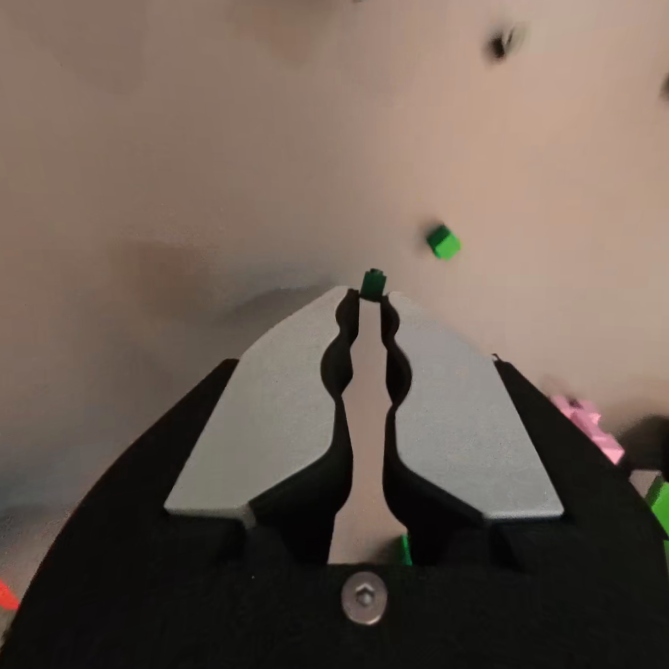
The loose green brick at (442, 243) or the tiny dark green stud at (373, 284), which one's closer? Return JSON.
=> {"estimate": "tiny dark green stud"}
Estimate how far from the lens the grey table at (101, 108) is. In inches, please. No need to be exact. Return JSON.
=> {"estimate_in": 6}
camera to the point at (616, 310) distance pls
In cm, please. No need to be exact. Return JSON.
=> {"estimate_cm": 19}
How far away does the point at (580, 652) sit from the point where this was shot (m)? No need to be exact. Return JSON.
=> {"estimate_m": 0.04}
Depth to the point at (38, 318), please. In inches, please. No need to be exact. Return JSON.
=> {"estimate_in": 8}
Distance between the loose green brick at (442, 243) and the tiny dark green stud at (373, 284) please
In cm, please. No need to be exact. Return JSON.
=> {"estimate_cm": 4}
